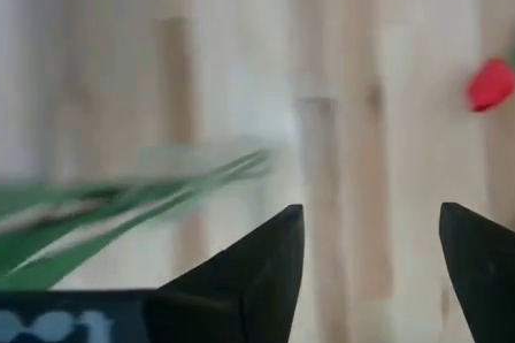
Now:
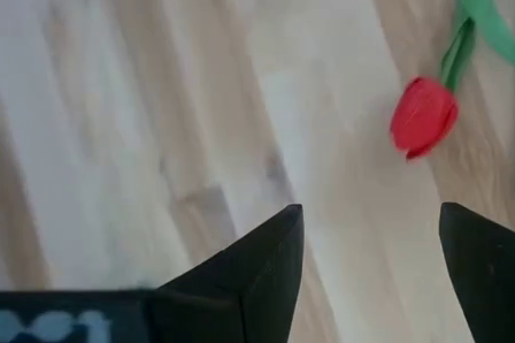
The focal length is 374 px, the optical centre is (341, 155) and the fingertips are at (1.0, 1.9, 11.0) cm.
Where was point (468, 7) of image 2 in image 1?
out of view
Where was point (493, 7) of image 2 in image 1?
out of view
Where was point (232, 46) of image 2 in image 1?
out of view
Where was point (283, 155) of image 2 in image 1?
[385, 88]
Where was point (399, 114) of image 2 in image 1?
[476, 80]
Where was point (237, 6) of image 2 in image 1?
out of view
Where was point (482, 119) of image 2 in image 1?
out of view
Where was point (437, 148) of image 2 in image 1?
[492, 111]
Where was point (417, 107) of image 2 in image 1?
[490, 78]
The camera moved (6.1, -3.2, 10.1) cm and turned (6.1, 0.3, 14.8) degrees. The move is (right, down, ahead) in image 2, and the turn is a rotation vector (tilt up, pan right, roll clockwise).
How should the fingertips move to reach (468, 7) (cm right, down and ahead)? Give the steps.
In image 1: out of view, so can't triangulate
Estimated depth: about 22.6 cm
Right of the camera = (x - centre x) * depth / focal length = (468 - 341) * 22.6 / 374 = 7.7 cm
Down from the camera = (y - centre y) * depth / focal length = (7 - 155) * 22.6 / 374 = -8.9 cm
Offset = (right, down, depth) - fingertips = (7.7, -8.9, 22.6) - (1.0, 1.9, 11.0) = (6.7, -10.8, 11.6) cm
If I closed now, would that point be between the fingertips? no
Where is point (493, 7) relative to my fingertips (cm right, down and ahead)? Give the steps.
In image 1: out of view, so can't triangulate
Estimated depth: about 22.8 cm
Right of the camera: about 9.4 cm
Down from the camera: about -9.1 cm
Offset = (right, down, depth) - fingertips = (9.4, -9.1, 22.8) - (1.0, 1.9, 11.0) = (8.4, -11.0, 11.8) cm
If I closed now, would that point be between the fingertips? no
